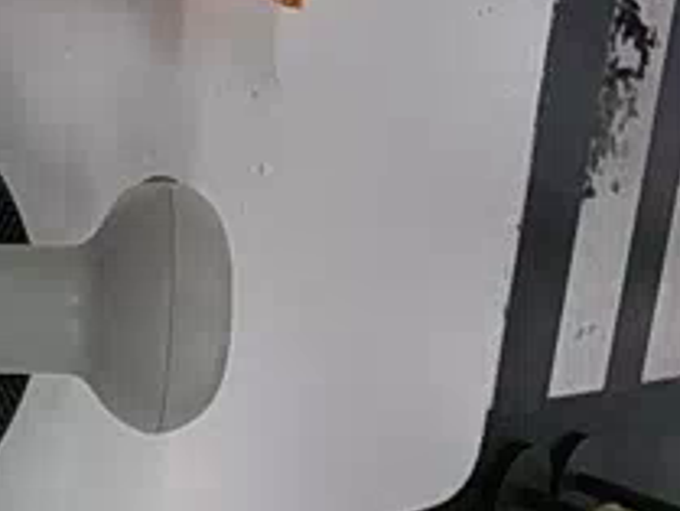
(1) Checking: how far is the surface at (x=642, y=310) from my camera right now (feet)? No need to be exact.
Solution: 9
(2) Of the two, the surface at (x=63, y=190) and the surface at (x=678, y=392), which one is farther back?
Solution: surface at (x=678, y=392)
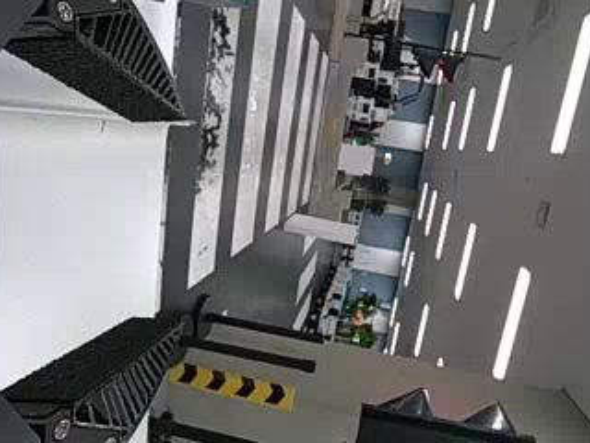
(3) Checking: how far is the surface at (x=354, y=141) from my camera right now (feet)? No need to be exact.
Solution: 30
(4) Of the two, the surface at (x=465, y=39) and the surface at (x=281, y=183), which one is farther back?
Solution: surface at (x=465, y=39)
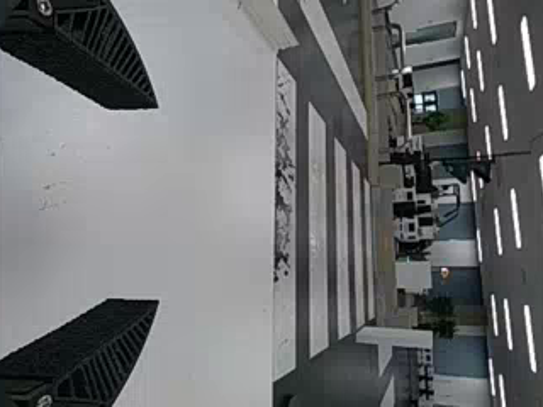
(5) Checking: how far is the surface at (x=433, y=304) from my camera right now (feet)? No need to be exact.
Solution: 42
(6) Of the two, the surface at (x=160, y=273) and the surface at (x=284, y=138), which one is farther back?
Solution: surface at (x=284, y=138)
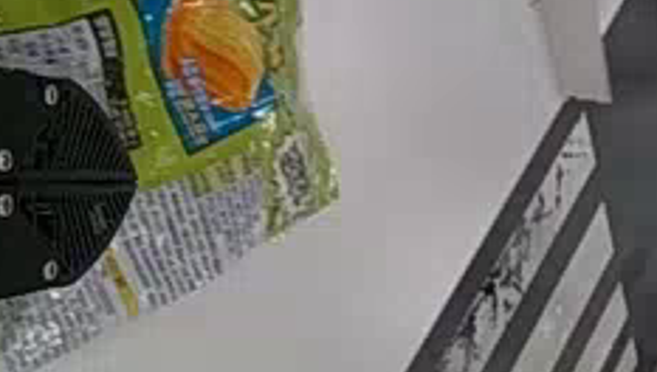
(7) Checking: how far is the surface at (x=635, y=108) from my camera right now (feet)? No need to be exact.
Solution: 10
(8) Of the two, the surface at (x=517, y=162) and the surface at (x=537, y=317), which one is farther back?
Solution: surface at (x=537, y=317)
